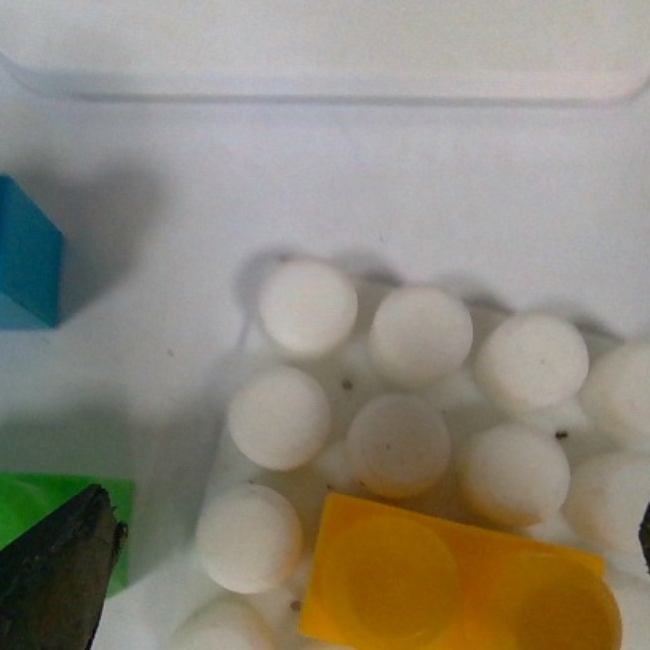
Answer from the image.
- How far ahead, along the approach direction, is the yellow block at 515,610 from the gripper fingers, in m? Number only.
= 0.007
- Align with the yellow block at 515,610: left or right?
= right
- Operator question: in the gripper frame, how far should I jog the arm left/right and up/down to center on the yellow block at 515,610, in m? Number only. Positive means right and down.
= 0.030, 0.032
